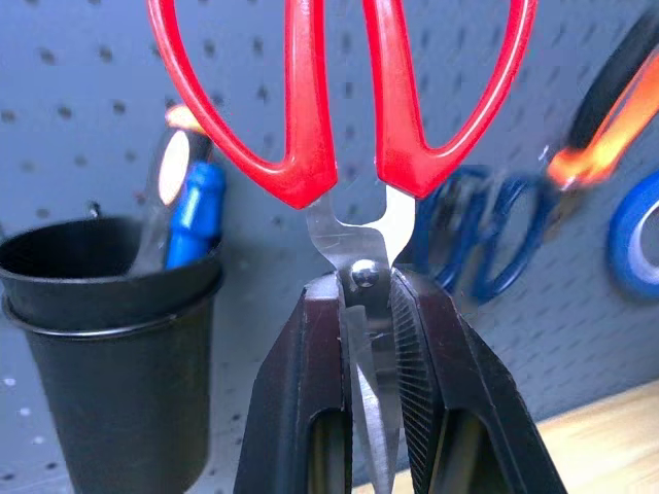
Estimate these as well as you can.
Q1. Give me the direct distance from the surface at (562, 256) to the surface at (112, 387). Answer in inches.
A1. 13.3 in.

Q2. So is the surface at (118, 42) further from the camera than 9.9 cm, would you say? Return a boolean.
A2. True

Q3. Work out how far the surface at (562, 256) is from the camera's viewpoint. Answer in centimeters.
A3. 33.8 cm.

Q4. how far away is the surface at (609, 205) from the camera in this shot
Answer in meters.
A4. 0.328 m.

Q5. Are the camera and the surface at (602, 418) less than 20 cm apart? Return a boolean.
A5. False

